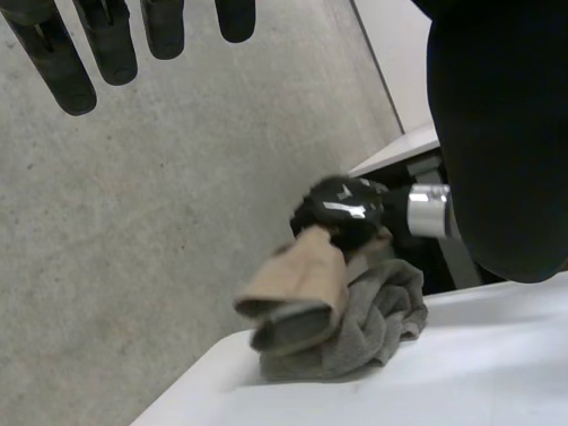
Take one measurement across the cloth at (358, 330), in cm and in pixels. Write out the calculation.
True size ≈ 23.0 cm
Edge pixels: (297, 379), (422, 280)
Apparent size = √((422 − 297)² + (379 − 280)²) = 159 px
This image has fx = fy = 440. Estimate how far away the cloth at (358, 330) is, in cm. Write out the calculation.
Distance = focal length × true size ÷ apparent size = 440 × 23.0 ÷ 159 = 63.6 cm
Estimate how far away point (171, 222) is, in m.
0.92
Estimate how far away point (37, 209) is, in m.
0.70
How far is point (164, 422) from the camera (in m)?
0.67
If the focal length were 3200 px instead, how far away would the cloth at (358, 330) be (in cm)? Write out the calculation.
Distance = focal length × true size ÷ apparent size = 3200 × 23.0 ÷ 159 = 462.9 cm
